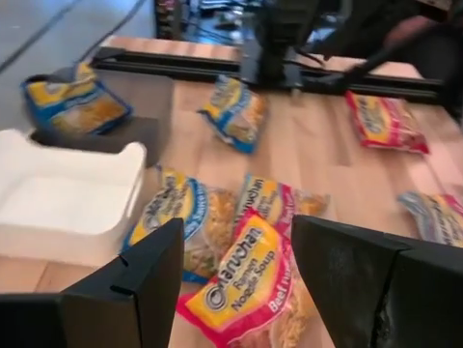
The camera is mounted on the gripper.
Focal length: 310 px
- Would the white plastic bin seen at (45,209) have to move rightward in the picture to reach its centre?
(1) no (2) yes
- (2) yes
- Which of the image's two halves, right or left, should you print if you want the white plastic bin seen at (45,209) in the print?
(1) right (2) left
- (2) left
- From the camera's view, would pushing the blue-and-yellow soy sauce packet seen at (73,105) on its right side make it slide toward the red Maruchan noodle packet seen at (251,309)?
(1) yes (2) no
- (2) no
- Which direction, right or left, would the blue-and-yellow soy sauce packet seen at (73,105) need to go to end up on the other side of the beef packet seen at (234,111) as seen by the camera?
(1) left (2) right
- (2) right
- Scanning this photo from top to bottom, which of the red Maruchan noodle packet seen at (251,309) or the beef packet seen at (234,111) do you reach last?
(1) the red Maruchan noodle packet (2) the beef packet
- (1) the red Maruchan noodle packet
- A rangefinder aimed at the red Maruchan noodle packet seen at (251,309) accidentally measured the blue-and-yellow soy sauce packet seen at (73,105) instead. Is the resulting reading for the red Maruchan noodle packet seen at (251,309) too low or too high?
(1) too high (2) too low
- (1) too high
